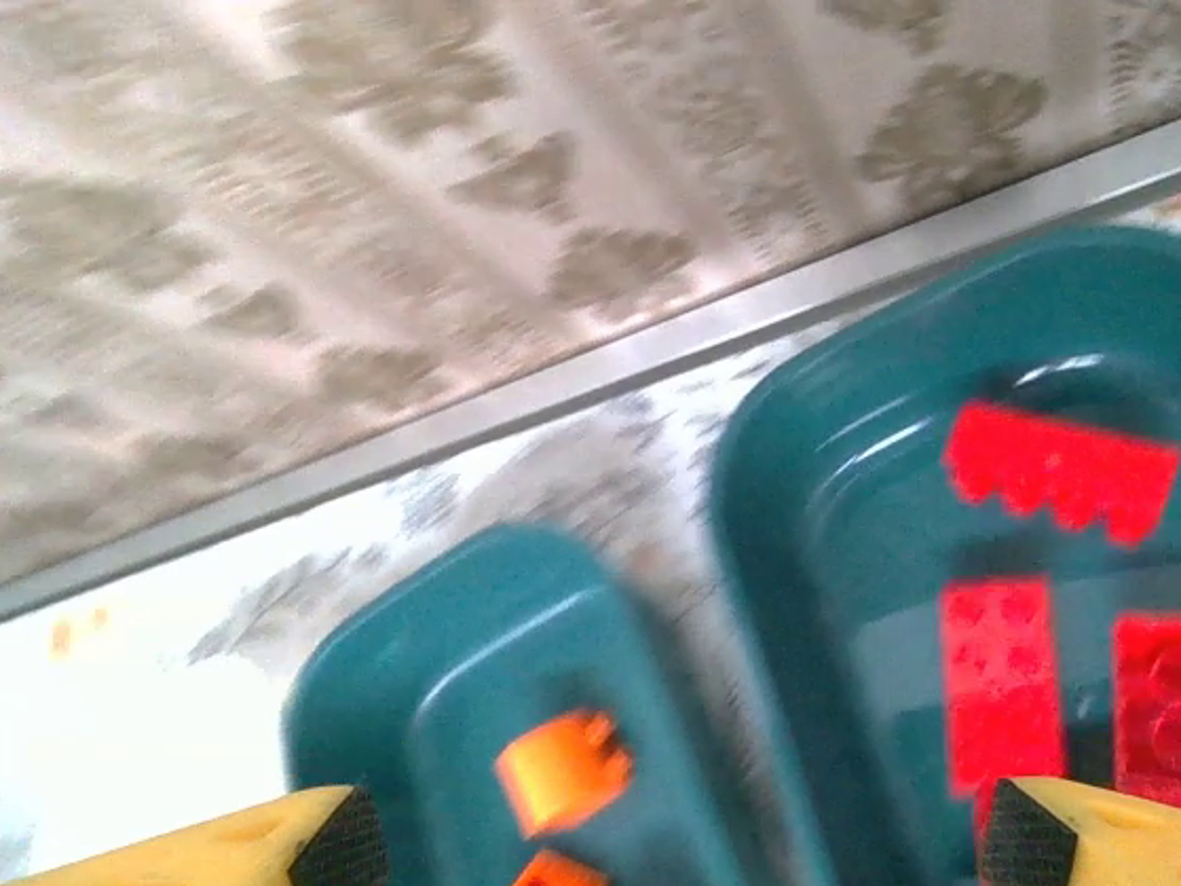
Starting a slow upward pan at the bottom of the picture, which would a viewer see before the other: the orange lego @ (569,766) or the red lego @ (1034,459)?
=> the orange lego
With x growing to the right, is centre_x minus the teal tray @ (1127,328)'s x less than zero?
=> yes
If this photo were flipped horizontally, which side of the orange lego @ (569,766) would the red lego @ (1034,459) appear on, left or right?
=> left
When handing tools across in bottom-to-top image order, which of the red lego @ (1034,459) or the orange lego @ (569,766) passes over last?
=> the red lego
